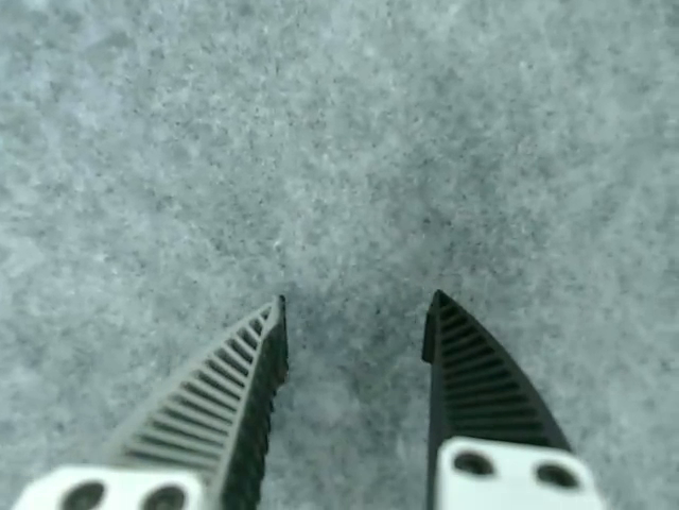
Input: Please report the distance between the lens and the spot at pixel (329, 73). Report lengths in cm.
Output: 12.9 cm
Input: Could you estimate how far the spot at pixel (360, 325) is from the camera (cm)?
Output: 13.7 cm
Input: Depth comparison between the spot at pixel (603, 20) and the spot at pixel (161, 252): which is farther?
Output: the spot at pixel (603, 20)
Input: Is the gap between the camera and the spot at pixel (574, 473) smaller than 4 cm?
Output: no
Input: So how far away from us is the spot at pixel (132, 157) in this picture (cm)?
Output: 12.0 cm
